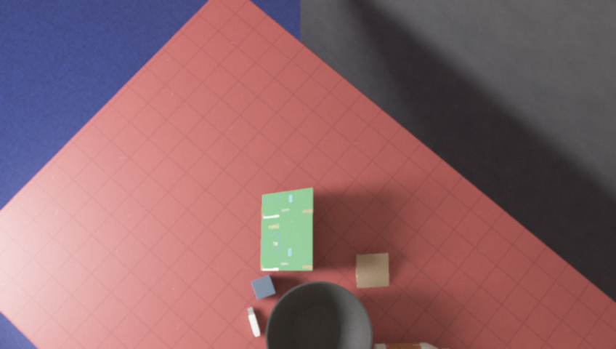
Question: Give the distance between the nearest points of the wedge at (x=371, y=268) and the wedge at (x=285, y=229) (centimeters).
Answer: Around 7.6 centimeters.

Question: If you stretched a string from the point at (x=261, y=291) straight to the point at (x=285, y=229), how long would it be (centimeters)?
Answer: Around 10.9 centimeters.

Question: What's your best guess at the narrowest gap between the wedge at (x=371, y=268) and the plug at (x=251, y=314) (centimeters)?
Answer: Around 17.9 centimeters.

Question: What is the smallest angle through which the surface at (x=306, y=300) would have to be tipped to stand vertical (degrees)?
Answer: Around 37 degrees.

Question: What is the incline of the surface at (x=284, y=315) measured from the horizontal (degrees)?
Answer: Around 57 degrees.

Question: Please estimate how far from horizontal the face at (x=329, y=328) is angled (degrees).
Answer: Around 0 degrees.

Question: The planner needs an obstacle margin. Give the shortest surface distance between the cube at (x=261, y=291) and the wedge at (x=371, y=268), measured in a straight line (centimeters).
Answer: Around 13.9 centimeters.

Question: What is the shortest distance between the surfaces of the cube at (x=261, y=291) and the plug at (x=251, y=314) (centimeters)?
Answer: Around 1.7 centimeters.

